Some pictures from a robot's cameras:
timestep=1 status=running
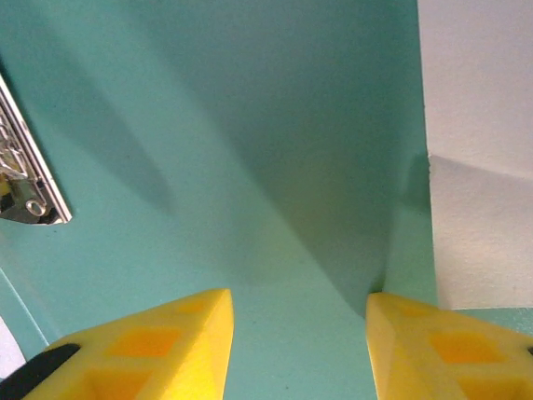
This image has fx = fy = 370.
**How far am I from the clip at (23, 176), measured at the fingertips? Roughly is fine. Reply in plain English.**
Estimated at 3 inches.

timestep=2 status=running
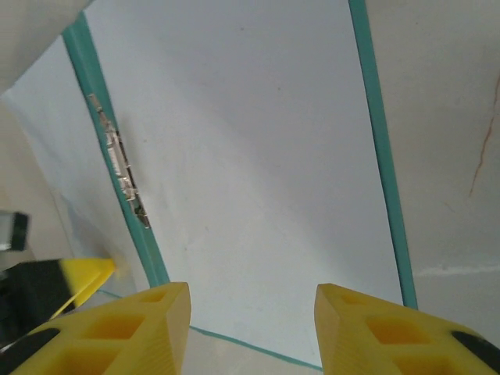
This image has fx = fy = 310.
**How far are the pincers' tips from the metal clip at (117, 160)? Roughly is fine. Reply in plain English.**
Close to 9 inches.

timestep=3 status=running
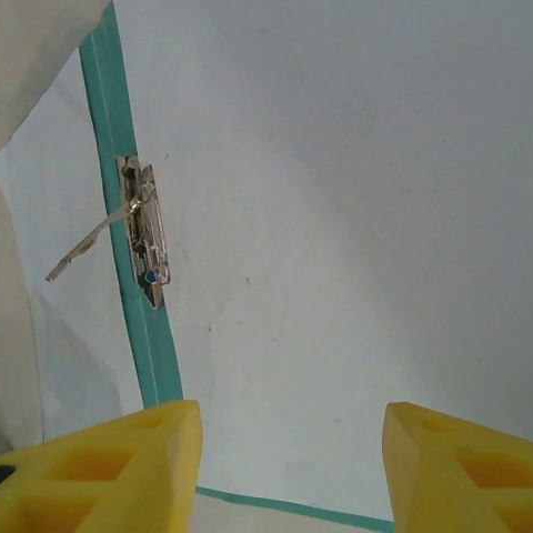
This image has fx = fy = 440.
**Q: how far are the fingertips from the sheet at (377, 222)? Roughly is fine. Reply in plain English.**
About 3 inches straight-line.

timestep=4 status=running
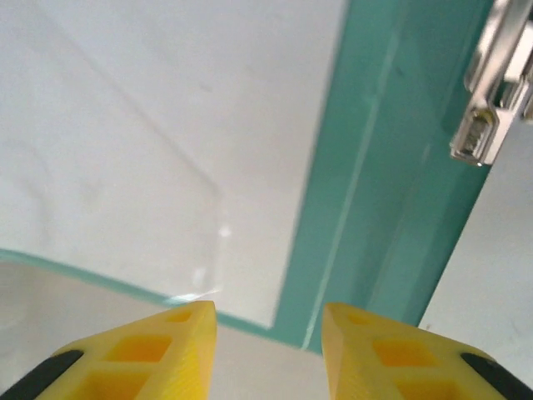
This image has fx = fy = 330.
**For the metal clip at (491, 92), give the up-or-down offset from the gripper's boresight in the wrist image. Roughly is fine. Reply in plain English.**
That's 2 inches up, gripper frame.

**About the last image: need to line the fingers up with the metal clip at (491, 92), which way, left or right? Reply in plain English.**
I'd say right.

